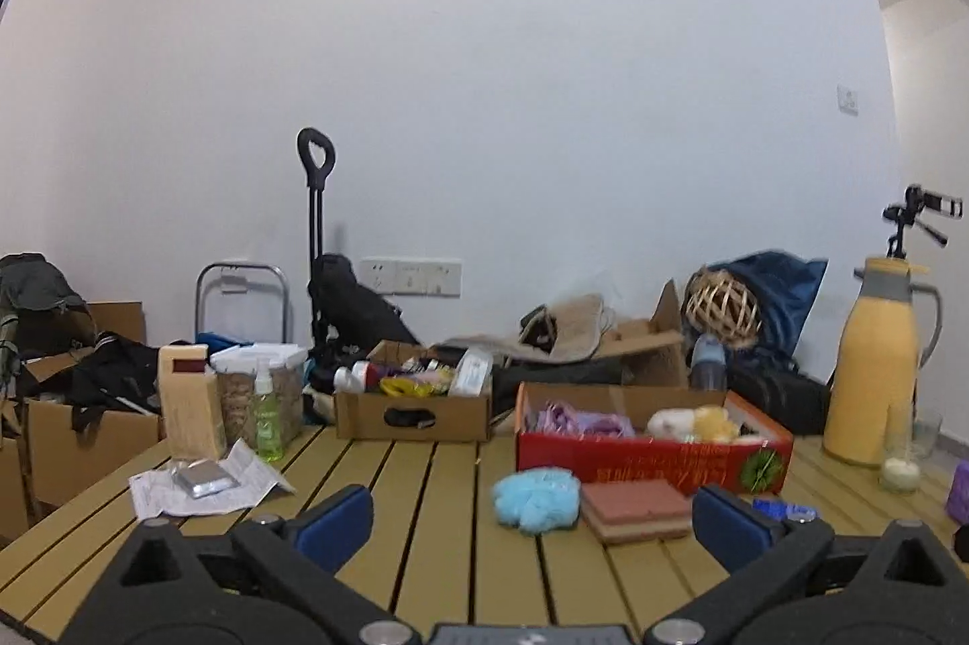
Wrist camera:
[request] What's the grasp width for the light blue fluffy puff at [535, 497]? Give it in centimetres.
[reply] About 8.3 cm, judging by the image.
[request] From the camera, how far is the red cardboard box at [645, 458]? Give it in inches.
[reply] That's 20.7 in.
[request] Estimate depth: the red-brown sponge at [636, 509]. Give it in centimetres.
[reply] Roughly 44.9 cm.
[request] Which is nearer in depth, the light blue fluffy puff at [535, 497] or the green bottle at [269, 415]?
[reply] The light blue fluffy puff is closest.
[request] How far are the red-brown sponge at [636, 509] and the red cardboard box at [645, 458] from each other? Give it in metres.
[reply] My estimate is 0.087 m.
